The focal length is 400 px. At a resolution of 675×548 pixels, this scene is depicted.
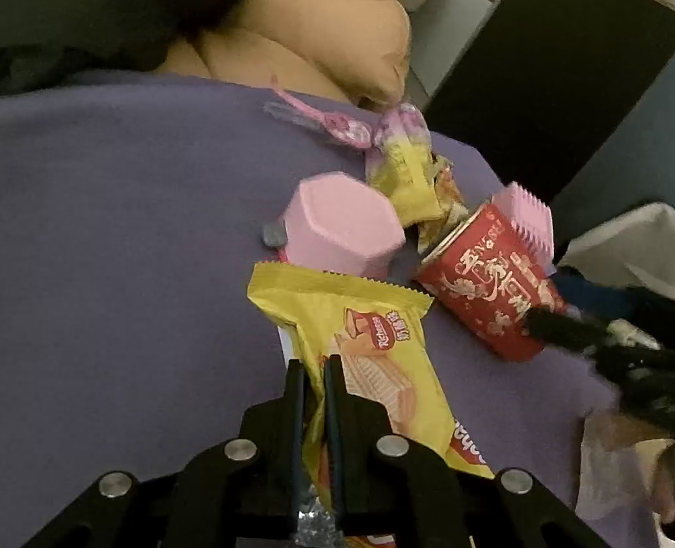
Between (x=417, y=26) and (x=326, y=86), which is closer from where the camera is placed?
(x=326, y=86)

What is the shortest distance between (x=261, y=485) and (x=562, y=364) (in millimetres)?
267

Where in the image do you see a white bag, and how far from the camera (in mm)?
(652,251), 436 mm

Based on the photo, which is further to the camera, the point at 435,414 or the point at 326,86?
the point at 326,86

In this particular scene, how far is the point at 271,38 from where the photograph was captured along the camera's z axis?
45.4 centimetres

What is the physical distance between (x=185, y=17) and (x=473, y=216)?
1.110 ft

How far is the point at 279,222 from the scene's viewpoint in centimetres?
22.2

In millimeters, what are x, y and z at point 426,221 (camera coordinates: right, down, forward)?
(57, -34, 251)

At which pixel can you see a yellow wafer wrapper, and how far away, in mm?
(366, 355), 127 mm

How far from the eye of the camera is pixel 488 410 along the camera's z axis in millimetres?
206

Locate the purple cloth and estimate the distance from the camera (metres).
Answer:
[53,284], 0.147 metres

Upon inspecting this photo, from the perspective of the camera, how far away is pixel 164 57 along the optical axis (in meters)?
0.29

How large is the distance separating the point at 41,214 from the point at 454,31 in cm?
269.8

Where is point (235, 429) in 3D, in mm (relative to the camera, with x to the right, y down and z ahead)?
(-40, 62, 147)

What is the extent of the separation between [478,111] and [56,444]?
750 millimetres

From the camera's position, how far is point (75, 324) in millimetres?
142

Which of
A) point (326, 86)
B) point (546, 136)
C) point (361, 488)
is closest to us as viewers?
point (361, 488)

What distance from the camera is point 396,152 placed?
10.24 inches

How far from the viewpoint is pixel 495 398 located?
21.4 centimetres

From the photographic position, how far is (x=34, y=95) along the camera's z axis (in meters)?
0.21
